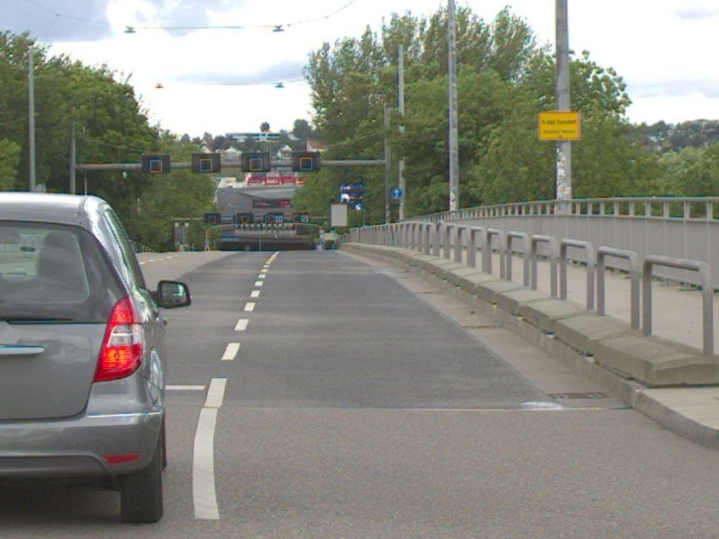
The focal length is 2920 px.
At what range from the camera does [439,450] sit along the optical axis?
59.4 feet

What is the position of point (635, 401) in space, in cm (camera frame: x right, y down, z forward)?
(216, 102, 2285)

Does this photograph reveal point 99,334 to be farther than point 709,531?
No

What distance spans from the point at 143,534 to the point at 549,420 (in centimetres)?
777

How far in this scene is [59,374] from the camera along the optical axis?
12769mm

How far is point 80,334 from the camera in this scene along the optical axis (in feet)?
42.1

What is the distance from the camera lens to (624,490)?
15.8m

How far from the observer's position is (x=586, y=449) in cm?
1835

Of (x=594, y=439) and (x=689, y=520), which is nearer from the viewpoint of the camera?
(x=689, y=520)

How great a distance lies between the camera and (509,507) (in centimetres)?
1479

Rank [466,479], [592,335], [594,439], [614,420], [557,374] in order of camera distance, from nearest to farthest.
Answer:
[466,479] < [594,439] < [614,420] < [557,374] < [592,335]

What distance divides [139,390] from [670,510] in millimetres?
3271

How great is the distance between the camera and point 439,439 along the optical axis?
18814 millimetres

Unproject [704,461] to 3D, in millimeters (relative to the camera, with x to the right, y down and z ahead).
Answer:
(2058, 1135, 17507)

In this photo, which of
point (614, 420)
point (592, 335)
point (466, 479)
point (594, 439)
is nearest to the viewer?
point (466, 479)

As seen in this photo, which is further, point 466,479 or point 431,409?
point 431,409

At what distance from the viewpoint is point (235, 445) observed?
1839 cm

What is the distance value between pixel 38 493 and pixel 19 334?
0.70m

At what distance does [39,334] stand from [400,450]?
5720mm

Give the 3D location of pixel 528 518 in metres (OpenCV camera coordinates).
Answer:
(0.84, 1.22, 14.44)

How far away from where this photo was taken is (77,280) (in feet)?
42.3

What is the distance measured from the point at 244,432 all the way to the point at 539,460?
282 cm

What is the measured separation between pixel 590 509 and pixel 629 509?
0.20 meters
